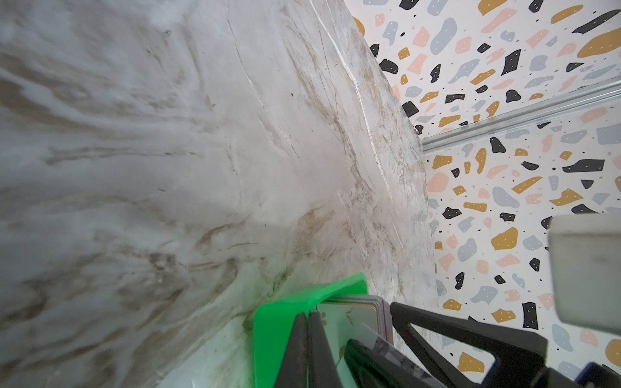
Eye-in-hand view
Please determine whether the surface at (449, 216) is closer to the camera than the surface at (262, 136).
no
Please tell me the depth of the surface at (469, 271) as seen from the camera. (in centimetres)
roughly 55.3 centimetres
What's the camera depth reading for the surface at (529, 133) (centimetres)?
roughly 53.6 centimetres
How much distance separates the camera from the surface at (239, 105) (centimetres)?
roughly 14.7 centimetres
Depth reading at the surface at (400, 276) (centimetres)?
roughly 34.2 centimetres
For the log: distance between the surface at (159, 170) and the surface at (239, 105) (centimetres)?
roughly 6.8 centimetres
what is distance of the surface at (159, 170) to the camera
(in centimetres)
roughly 10.5 centimetres
